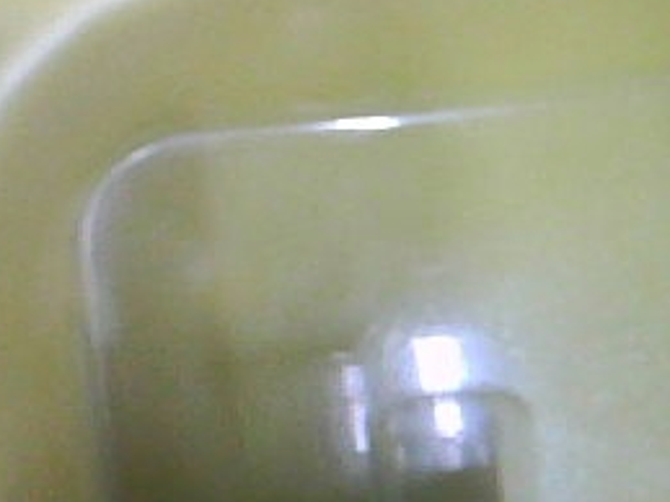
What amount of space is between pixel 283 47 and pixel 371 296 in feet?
0.109

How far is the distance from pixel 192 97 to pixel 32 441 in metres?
0.035

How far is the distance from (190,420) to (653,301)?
0.057 metres

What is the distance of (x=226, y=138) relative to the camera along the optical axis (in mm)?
135

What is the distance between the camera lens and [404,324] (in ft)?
0.466

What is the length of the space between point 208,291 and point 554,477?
0.047 metres

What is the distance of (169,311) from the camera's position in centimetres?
13.4

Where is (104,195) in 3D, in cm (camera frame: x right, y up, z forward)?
(-2.3, 0.5, 13.1)

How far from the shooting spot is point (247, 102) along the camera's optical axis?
13.0cm

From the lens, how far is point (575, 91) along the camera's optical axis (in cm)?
14.6

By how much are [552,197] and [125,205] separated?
0.158 feet

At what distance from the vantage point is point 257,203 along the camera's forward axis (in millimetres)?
136

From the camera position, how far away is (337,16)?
0.376 feet

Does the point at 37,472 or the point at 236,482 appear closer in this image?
the point at 37,472

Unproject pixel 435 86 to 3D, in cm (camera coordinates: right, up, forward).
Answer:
(1.1, 1.7, 13.6)

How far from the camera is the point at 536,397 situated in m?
0.147

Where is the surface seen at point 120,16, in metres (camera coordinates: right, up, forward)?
(-0.016, 0.018, 0.103)

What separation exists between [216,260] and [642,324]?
52mm

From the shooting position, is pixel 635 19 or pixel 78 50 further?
pixel 635 19

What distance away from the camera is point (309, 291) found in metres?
0.139

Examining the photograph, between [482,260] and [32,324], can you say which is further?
[482,260]
